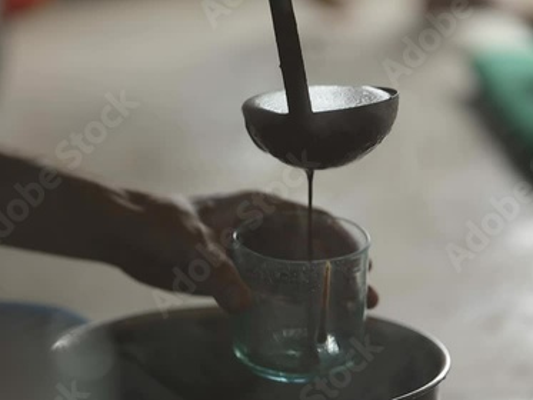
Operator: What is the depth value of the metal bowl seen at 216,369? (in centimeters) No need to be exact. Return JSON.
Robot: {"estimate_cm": 104}
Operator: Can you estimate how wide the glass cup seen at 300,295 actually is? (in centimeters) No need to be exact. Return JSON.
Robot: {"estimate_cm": 8}
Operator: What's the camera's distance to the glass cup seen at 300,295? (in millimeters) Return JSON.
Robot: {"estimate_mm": 963}
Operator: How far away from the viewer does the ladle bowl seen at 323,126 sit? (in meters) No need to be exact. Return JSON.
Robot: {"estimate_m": 0.90}
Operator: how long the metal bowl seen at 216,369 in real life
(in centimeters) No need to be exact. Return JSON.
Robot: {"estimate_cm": 25}
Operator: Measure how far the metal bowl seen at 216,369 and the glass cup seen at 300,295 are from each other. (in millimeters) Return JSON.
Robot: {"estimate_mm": 106}
